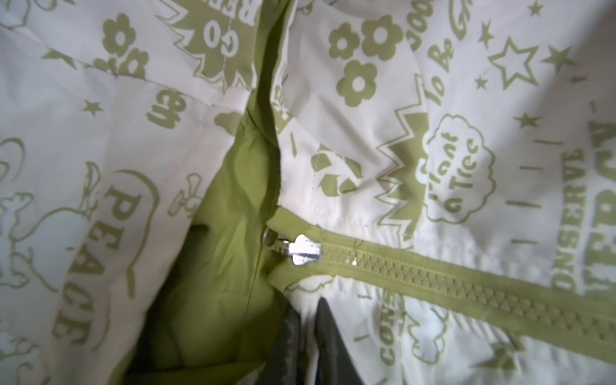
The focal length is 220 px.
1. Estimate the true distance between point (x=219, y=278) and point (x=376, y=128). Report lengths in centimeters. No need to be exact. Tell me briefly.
Looks like 8 centimeters.
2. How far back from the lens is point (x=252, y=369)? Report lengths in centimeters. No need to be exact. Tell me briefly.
Maybe 8 centimeters.
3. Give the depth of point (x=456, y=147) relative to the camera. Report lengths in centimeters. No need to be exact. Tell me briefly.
About 9 centimeters.
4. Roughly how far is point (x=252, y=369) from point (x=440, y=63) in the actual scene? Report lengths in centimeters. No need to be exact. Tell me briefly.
approx 14 centimeters
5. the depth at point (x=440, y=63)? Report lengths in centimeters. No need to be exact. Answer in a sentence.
I'd say 9 centimeters.
